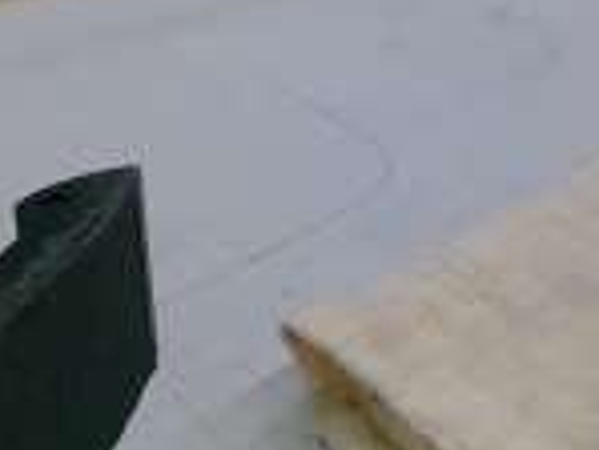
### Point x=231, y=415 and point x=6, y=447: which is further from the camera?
point x=231, y=415

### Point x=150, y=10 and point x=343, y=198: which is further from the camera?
point x=150, y=10

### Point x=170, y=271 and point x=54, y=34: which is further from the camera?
point x=54, y=34

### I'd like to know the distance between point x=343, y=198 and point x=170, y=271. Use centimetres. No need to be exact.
6

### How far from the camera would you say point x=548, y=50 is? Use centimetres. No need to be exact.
39

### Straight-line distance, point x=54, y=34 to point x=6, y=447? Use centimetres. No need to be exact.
35

